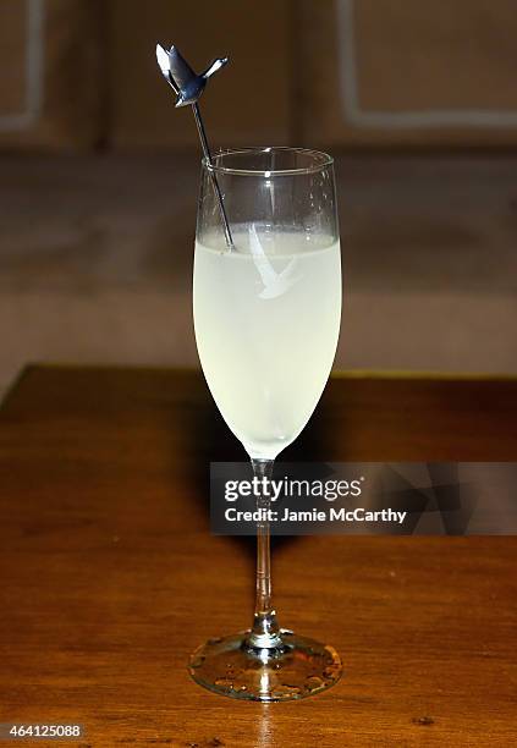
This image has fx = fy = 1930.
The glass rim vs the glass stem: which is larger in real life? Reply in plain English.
When the glass stem is compared to the glass rim, the one with the greater longest dimension is the glass stem.
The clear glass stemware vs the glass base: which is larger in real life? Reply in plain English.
When the glass base is compared to the clear glass stemware, the one with the greater longest dimension is the clear glass stemware.
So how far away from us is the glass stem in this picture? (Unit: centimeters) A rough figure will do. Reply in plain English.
From where the picture was taken, the glass stem is about 82 centimetres away.
